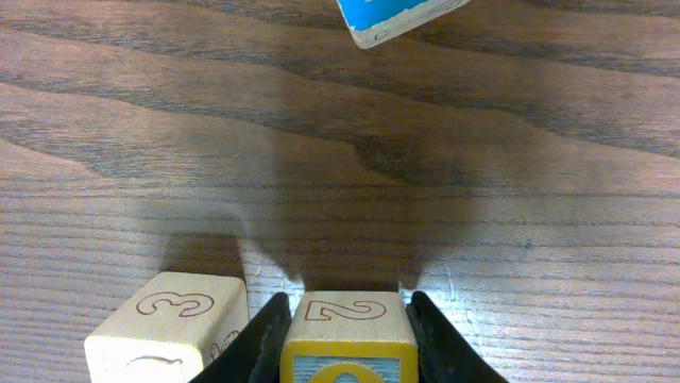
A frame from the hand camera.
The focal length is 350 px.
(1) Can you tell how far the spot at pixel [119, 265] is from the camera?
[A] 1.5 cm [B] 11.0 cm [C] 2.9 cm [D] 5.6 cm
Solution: [B] 11.0 cm
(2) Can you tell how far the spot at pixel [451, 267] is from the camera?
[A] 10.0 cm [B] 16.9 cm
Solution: [A] 10.0 cm
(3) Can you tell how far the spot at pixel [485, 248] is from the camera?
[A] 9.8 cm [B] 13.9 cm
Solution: [A] 9.8 cm
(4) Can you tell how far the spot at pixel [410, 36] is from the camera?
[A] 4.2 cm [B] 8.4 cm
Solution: [B] 8.4 cm
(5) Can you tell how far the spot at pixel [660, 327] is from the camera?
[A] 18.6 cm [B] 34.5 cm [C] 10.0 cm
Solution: [C] 10.0 cm
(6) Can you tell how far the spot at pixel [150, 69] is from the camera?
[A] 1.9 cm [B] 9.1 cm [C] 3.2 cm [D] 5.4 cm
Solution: [B] 9.1 cm
